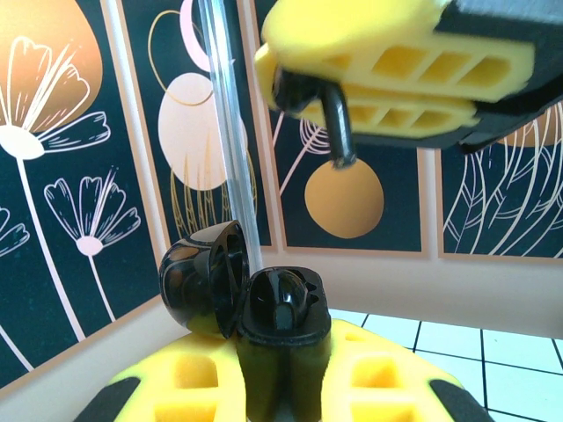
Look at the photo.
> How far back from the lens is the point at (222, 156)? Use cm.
82.5 cm.
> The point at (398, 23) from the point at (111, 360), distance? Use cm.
64.3 cm.
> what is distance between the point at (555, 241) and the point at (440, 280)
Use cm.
20.3 cm.
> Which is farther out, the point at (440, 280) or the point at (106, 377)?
The point at (440, 280).
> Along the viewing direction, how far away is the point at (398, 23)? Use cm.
7.0 cm.
